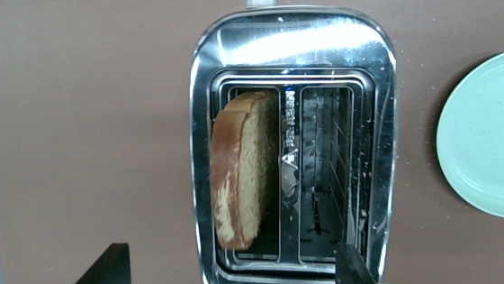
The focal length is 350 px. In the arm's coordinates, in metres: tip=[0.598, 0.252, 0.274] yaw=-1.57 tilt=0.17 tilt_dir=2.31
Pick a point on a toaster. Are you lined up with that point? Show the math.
Toaster: at (326, 58)
Going straight down, the gripper lands at: (257, 176)
Gap right in the picture ≈ 0.048 m
Gap up in the picture ≈ 0.085 m
Picture right, in the arm's axes = (cos(yaw), sin(yaw)) = (cos(-1.57), sin(-1.57)) = (0.001, -1.000)
Picture up, in the arm's axes = (-sin(yaw), cos(yaw)) = (1.000, 0.001)
Move = gap right · picture right + gap up · picture up = 0.048 · (0.001, -1.000) + 0.085 · (1.000, 0.001) = (0.085, -0.048) m
Goal = tip + move = (0.598, 0.252) + (0.085, -0.048) = (0.683, 0.204) m
Length of the move = √(0.085² + (-0.048)²) = 0.098 m
Lined up (within 0.02 m)? 0.098 ≥ 0.02, so no
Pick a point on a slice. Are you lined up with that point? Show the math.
Slice: at (246, 128)
Going straight down, the gripper lands at: (257, 176)
Gap right in the picture ≈ -0.005 m
Gap up in the picture ≈ 0.041 m
Picture right, in the arm's axes = (cos(yaw), sin(yaw)) = (cos(-1.57), sin(-1.57)) = (0.001, -1.000)
Picture up, in the arm's axes = (-sin(yaw), cos(yaw)) = (1.000, 0.001)
Move = gap right · picture right + gap up · picture up = -0.005 · (0.001, -1.000) + 0.041 · (1.000, 0.001) = (0.041, 0.005) m
Goal = tip + move = (0.598, 0.252) + (0.041, 0.005) = (0.639, 0.257) m
Length of the move = √(0.041² + 0.005²) = 0.041 m
Lined up (within 0.02 m)? 0.041 ≥ 0.02, so no
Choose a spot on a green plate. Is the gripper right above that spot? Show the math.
Green plate: at (490, 123)
Going straight down, the gripper lands at: (257, 176)
Gap right in the picture ≈ 0.251 m
Gap up in the picture ≈ 0.004 m
Picture right, in the arm's axes = (cos(yaw), sin(yaw)) = (cos(-1.57), sin(-1.57)) = (0.001, -1.000)
Picture up, in the arm's axes = (-sin(yaw), cos(yaw)) = (1.000, 0.001)
Move = gap right · picture right + gap up · picture up = 0.251 · (0.001, -1.000) + 0.004 · (1.000, 0.001) = (0.004, -0.251) m
Goal = tip + move = (0.598, 0.252) + (0.004, -0.251) = (0.602, 0.001) m
Length of the move = √(0.004² + (-0.251)²) = 0.251 m
Lined up (within 0.02 m)? 0.251 ≥ 0.02, so no
